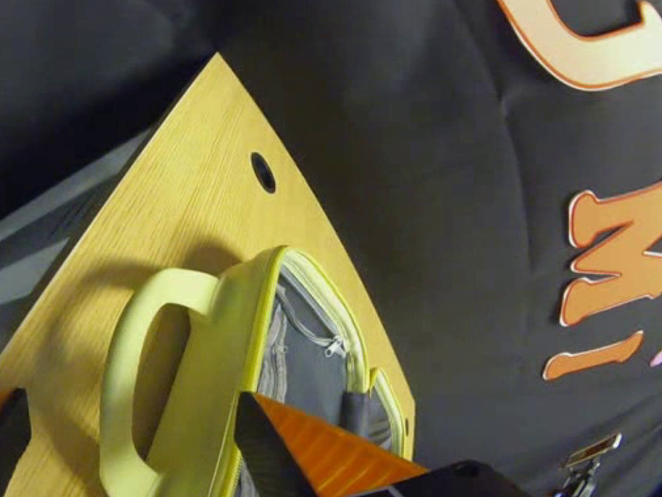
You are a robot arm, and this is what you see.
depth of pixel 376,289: 86.7cm.
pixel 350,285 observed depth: 76.0cm.
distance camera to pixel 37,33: 35.9cm.
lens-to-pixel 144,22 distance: 43.9cm.
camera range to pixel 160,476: 15.7cm.
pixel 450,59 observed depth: 49.5cm.
